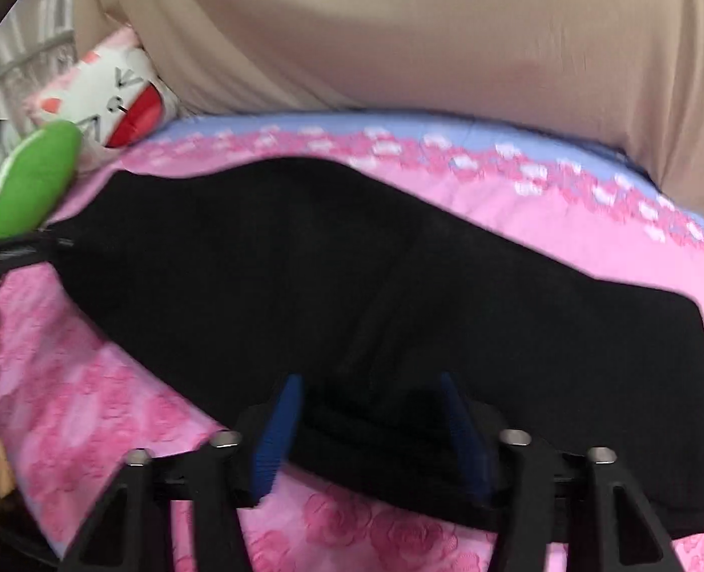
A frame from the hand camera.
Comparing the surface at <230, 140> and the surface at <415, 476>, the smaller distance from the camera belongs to the surface at <415, 476>.
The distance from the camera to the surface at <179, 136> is 22.1 in.
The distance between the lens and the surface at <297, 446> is 4.9 in.
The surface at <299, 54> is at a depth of 15.4 in.
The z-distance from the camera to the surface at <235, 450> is 2.8 in.
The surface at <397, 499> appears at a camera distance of 4.3 in.
